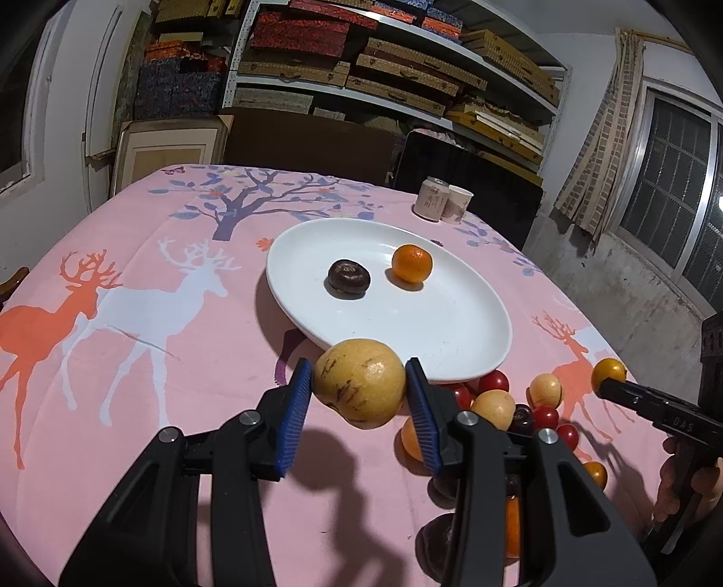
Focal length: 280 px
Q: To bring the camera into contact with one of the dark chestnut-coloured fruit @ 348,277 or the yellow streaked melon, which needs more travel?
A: The dark chestnut-coloured fruit.
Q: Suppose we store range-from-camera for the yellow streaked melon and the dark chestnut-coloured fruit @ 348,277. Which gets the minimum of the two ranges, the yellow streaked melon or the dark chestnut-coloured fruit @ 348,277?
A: The yellow streaked melon.
